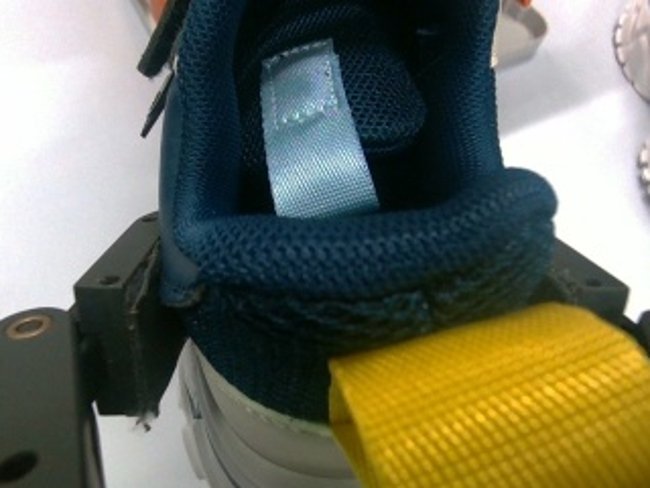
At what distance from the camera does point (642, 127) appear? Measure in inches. ~11.1 inches
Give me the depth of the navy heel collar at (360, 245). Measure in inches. ~2.5 inches
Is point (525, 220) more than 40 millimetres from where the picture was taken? yes
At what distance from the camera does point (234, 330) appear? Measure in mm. ~69 millimetres
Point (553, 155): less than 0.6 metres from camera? yes
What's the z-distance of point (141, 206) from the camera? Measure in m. ~0.210 metres
